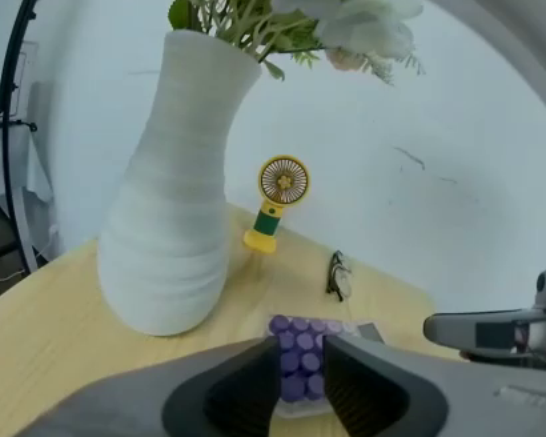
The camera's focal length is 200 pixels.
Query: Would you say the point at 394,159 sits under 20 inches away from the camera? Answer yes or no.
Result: Yes
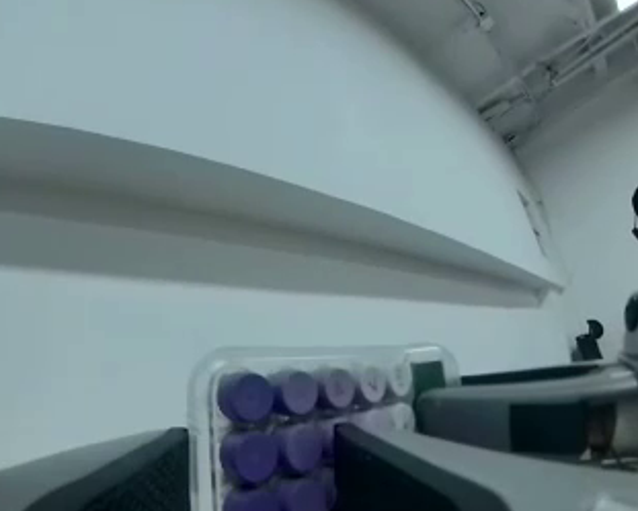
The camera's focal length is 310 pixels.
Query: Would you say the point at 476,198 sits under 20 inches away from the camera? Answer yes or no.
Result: No
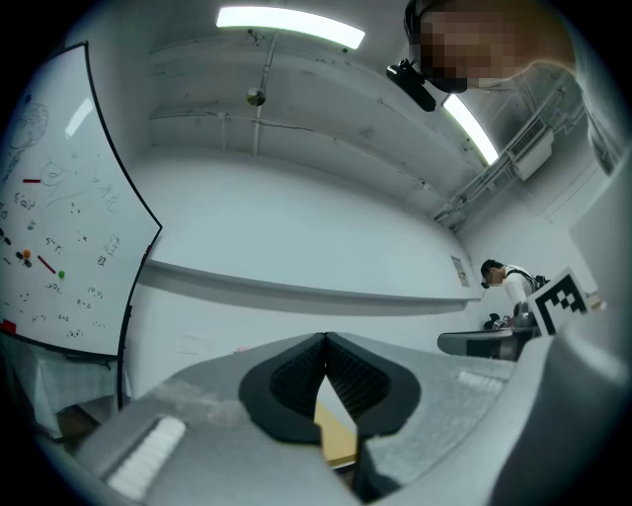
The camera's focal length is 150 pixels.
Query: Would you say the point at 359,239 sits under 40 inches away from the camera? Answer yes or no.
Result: No
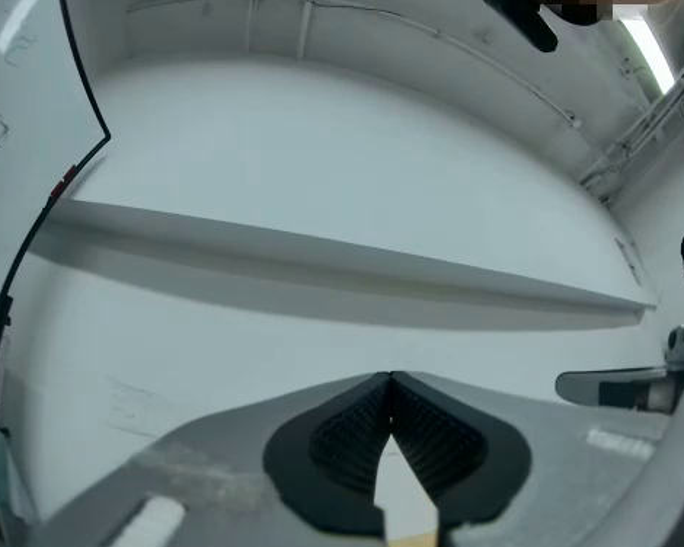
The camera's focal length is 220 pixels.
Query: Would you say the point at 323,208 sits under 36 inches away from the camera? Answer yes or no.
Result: Yes
